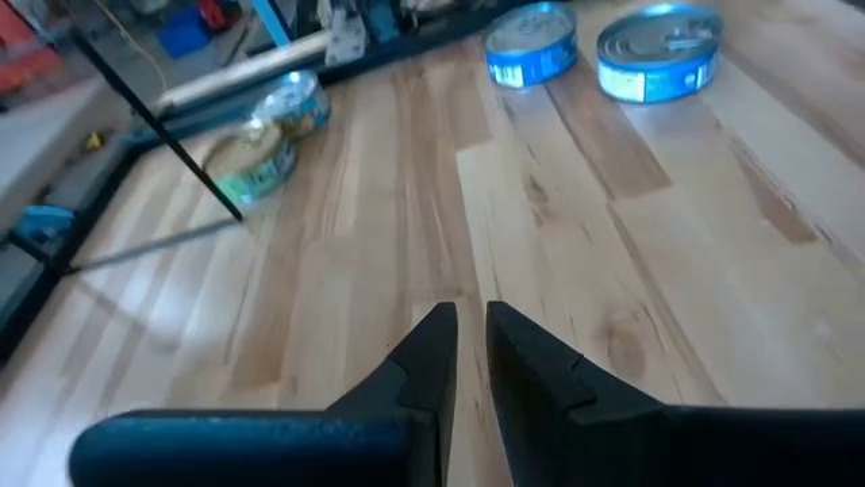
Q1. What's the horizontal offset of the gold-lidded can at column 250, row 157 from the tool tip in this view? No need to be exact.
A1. left by 181 millimetres

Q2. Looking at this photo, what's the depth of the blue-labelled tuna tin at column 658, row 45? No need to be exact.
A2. 320 millimetres

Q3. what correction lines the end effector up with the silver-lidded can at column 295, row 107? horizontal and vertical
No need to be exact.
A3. left by 153 millimetres, up by 38 millimetres

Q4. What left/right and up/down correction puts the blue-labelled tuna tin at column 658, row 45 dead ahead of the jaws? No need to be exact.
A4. right by 154 millimetres, up by 86 millimetres

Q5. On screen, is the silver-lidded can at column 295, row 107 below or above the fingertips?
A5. above

